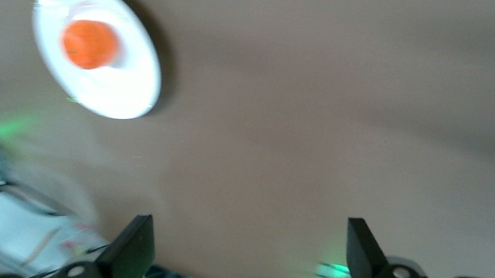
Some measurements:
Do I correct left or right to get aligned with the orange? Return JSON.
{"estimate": "left"}

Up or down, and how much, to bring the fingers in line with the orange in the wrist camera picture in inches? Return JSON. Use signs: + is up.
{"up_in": 4.5}

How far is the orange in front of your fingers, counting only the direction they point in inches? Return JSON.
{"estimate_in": 12.5}

